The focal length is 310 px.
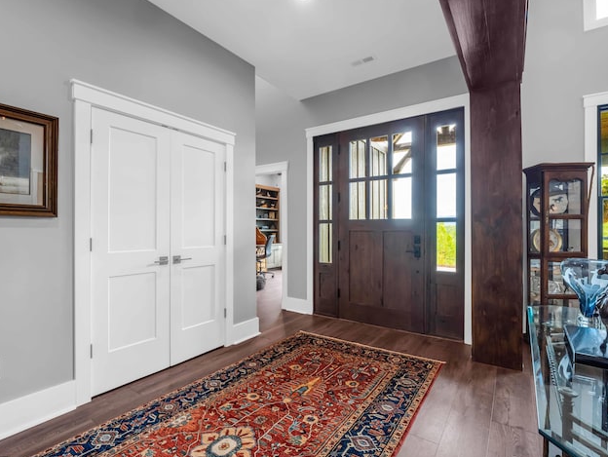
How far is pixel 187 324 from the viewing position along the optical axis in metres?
2.76

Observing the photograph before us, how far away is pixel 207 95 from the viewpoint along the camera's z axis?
2.94 metres

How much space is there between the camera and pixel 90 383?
2.09m

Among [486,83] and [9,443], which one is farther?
[486,83]

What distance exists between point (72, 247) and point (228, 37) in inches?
90.0

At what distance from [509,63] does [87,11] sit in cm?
299

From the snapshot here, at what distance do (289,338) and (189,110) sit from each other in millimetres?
2460

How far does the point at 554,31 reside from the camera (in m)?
3.05

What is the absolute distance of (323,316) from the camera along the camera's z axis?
4.13m

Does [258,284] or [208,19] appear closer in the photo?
[208,19]

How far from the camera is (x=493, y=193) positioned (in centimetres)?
261

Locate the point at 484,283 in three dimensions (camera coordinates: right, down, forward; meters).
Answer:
(1.55, 0.47, 2.65)

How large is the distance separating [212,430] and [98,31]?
2.75m

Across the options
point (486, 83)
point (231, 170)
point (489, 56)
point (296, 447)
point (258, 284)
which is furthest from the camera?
point (258, 284)

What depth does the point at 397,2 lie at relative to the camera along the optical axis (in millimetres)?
2486

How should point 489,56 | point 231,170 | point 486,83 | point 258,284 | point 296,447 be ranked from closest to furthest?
1. point 296,447
2. point 489,56
3. point 486,83
4. point 231,170
5. point 258,284

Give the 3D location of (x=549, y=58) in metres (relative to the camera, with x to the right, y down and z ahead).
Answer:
(2.43, -1.68, 3.07)

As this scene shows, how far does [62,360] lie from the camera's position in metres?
1.97

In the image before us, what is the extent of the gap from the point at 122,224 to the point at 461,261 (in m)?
3.17

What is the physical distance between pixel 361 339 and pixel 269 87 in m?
3.60

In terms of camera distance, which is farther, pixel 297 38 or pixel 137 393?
pixel 297 38

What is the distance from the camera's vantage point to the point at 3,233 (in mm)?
1733

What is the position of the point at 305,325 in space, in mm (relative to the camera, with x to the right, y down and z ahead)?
(17, 1184, 3723)
